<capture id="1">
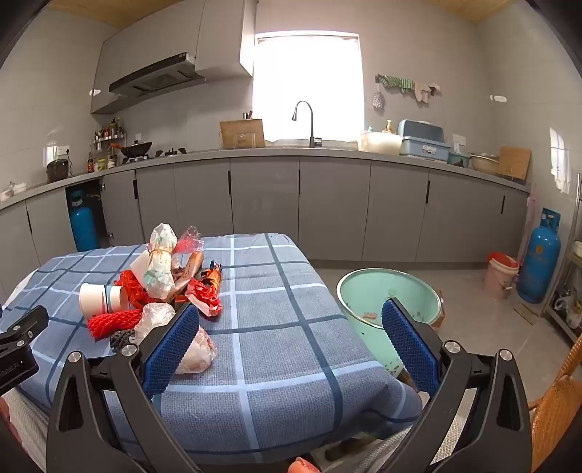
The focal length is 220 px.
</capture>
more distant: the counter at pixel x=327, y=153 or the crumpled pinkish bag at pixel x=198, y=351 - The counter.
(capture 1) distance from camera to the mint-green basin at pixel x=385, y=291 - 50.5 centimeters.
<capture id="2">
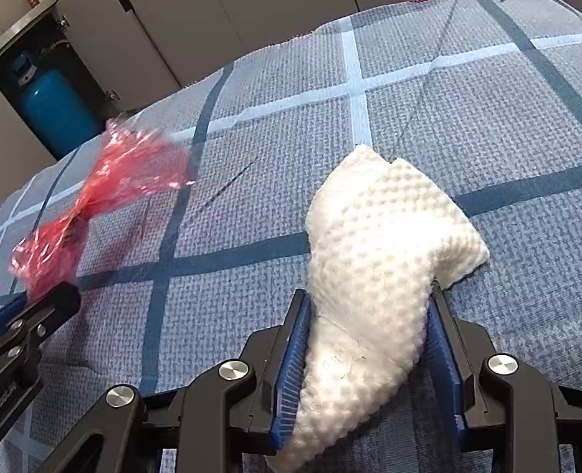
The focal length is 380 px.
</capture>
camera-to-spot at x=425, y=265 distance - 10.3 centimeters.
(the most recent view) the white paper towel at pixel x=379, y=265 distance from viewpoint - 10.3 centimeters.
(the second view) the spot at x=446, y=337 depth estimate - 8.4 centimeters.
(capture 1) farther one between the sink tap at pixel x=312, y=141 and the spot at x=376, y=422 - The sink tap at pixel x=312, y=141.
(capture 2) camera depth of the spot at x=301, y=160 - 19.1 centimeters.
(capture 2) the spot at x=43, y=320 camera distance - 15.9 centimeters.
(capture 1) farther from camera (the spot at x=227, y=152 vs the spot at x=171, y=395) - The spot at x=227, y=152.
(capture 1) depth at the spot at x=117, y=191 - 144.3 centimeters.
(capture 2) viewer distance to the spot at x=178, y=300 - 17.3 centimeters.
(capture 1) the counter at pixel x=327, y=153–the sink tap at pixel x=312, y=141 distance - 45.5 centimeters.
